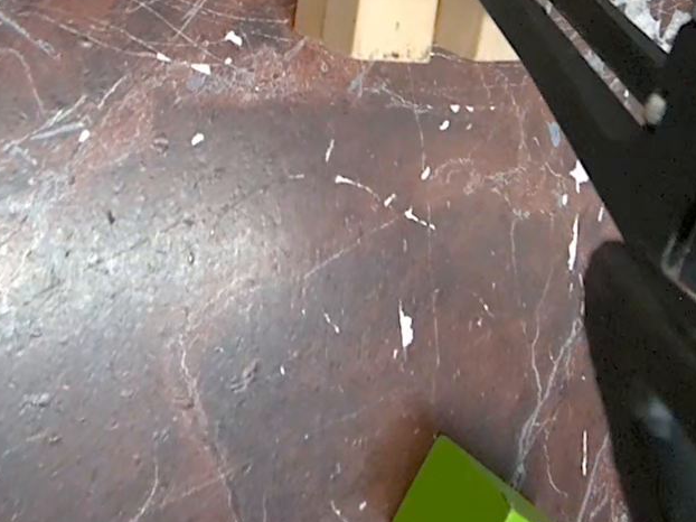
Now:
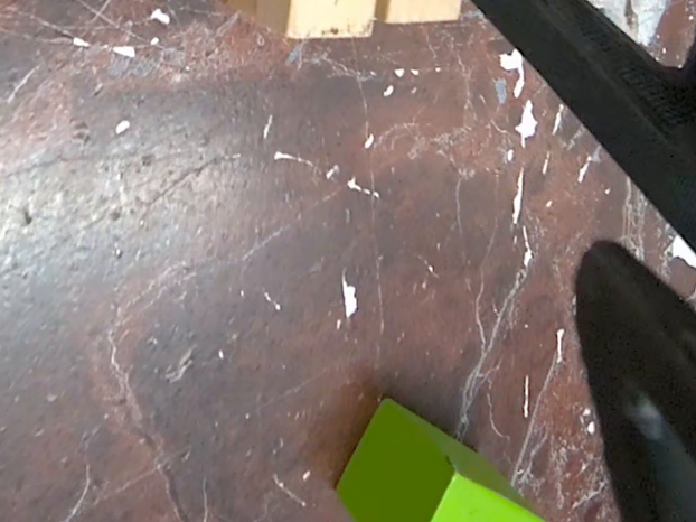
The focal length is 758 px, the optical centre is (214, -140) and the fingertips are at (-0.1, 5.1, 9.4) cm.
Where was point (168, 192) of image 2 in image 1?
[237, 205]
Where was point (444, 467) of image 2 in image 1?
[500, 505]
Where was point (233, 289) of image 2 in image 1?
[295, 306]
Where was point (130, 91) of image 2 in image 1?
[205, 106]
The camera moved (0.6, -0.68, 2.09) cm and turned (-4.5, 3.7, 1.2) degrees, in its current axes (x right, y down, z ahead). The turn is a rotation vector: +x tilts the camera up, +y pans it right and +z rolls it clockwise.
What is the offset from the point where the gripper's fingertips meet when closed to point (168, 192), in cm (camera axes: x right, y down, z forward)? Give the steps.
Match in image 1: (237, 205)
Lens distortion: small
Corrected for the turn = (237, 205) rotated by (4.5, -3.7, -1.2) degrees = (194, 135)
Parallax in y = 135 - 192 = -57 px
Pixels from centre = 135 - (-140) = 275 px
Depth = (focal length * move down - pixels from centre * move ahead) / parallax = (758 * (-0.68) - 275 * 2.09) / (-57) = (-515.44 - 574.75) / (-57) = -1090.19 / (-57) = 19.1 cm
Right of the camera ≈ -1.2 cm
Down from the camera ≈ 7.8 cm
Offset = (right, down, depth) - fingertips = (-1.2, 7.8, 19.1) - (-0.1, 5.1, 9.4) = (-1.1, 2.7, 9.7) cm
Between the fingers? no
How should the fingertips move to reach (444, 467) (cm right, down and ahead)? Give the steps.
Match in image 1: (500, 505)
Lens distortion: small
Corrected for the turn = (500, 505) rotated by (4.5, -3.7, -1.2) degrees = (442, 391)
Parallax in y = 391 - 467 = -76 px
Pixels from centre = 391 - (-140) = 531 px
Depth = (focal length * move down - pixels from centre * move ahead) / parallax = (758 * (-0.68) - 531 * 2.09) / (-76) = (-515.44 - 1109.79) / (-76) = -1625.23 / (-76) = 21.4 cm
Right of the camera ≈ 6.5 cm
Down from the camera ≈ 16.1 cm
Offset = (right, down, depth) - fingertips = (6.5, 16.1, 21.4) - (-0.1, 5.1, 9.4) = (6.6, 11.0, 12.0) cm
Between the fingers? no
